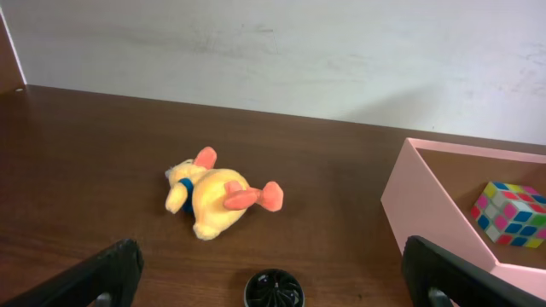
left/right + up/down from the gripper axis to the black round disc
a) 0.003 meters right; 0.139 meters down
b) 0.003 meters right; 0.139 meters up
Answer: a
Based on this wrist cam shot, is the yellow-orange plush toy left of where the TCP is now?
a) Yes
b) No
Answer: a
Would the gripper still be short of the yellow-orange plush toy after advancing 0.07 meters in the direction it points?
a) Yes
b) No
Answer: a
